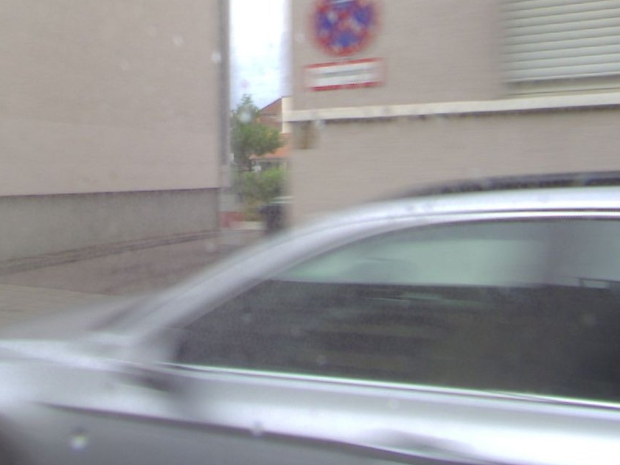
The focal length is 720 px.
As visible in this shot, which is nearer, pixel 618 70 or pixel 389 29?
pixel 618 70

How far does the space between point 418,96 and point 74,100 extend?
8.05m

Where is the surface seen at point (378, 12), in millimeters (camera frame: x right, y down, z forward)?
(521, -1652, 5707)

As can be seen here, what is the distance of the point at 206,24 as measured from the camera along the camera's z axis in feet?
52.6

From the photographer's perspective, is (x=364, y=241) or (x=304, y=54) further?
(x=304, y=54)

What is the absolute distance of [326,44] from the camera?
587cm

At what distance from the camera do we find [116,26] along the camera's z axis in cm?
1295

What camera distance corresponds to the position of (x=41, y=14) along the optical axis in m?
11.1

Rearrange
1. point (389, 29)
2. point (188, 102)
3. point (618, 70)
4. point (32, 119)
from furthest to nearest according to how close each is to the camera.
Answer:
1. point (188, 102)
2. point (32, 119)
3. point (389, 29)
4. point (618, 70)

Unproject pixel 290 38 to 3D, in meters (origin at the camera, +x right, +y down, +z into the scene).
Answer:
(-0.16, -1.55, 6.02)

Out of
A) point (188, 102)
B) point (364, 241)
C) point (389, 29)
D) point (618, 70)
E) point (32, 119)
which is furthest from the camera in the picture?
point (188, 102)

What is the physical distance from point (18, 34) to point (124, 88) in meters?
2.88

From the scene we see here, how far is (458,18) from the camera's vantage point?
5.53 m

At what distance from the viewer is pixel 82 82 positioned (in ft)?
40.0

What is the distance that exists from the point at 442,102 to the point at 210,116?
446 inches

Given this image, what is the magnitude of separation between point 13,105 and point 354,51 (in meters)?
6.97

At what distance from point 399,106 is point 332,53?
2.23ft

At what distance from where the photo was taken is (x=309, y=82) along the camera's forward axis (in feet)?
19.7

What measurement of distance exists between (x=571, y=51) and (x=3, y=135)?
825 cm

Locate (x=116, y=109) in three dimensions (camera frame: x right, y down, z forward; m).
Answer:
(-3.63, -2.21, 13.09)

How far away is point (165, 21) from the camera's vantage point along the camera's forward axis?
14.5 metres

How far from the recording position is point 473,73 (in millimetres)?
5521
